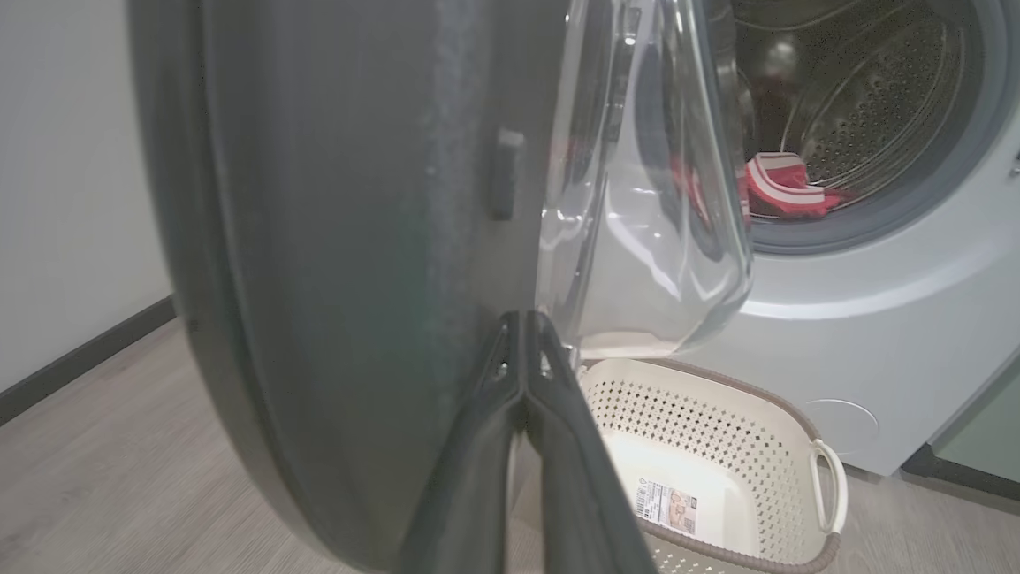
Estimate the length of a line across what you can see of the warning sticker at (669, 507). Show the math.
Actual size ≈ 8.6 cm
Endpoints: (636, 496), (696, 516)
Size in pixels = sqrt((696 - 636)^2 + (516 - 496)^2) = 63 px
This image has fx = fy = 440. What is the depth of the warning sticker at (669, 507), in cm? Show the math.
Depth = focal length * actual size / size in pixels = 440 * 8.6 / 63 = 60.1 cm
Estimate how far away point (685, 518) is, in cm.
59.2
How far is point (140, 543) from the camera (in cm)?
51.4
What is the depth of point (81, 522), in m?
0.524
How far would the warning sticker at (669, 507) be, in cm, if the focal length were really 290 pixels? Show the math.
Depth = focal length * actual size / size in pixels = 290 * 8.6 / 63 = 39.6 cm
